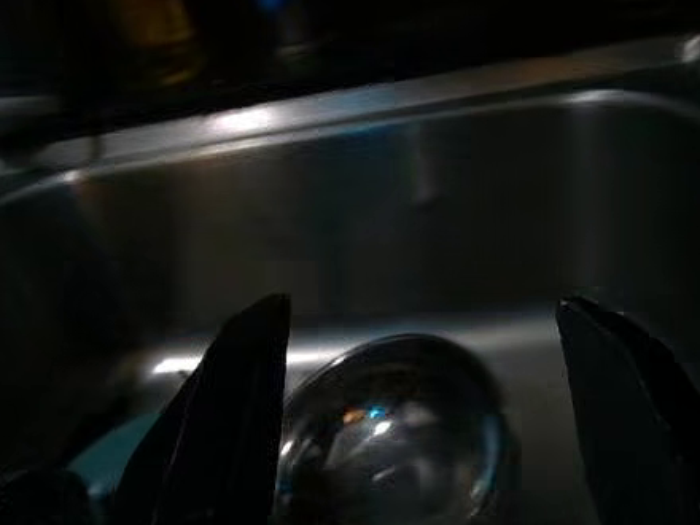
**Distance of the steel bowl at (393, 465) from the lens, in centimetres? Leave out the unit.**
37.8

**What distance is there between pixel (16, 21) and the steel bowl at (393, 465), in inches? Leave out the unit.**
15.6

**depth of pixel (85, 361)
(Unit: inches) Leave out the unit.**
20.6

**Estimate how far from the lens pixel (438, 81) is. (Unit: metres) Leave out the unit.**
0.406

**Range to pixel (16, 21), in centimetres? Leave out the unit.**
45.4

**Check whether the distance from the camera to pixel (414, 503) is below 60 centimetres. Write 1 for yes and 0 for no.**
1

